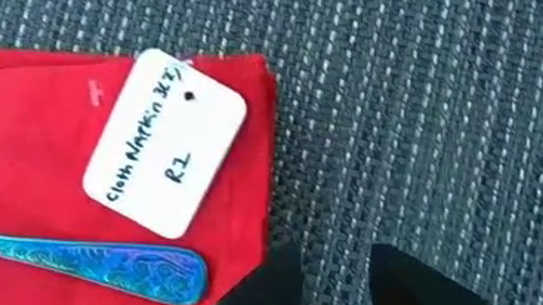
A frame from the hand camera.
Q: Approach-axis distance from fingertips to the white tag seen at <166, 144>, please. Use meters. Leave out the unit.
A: 0.043
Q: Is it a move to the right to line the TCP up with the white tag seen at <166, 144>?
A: no
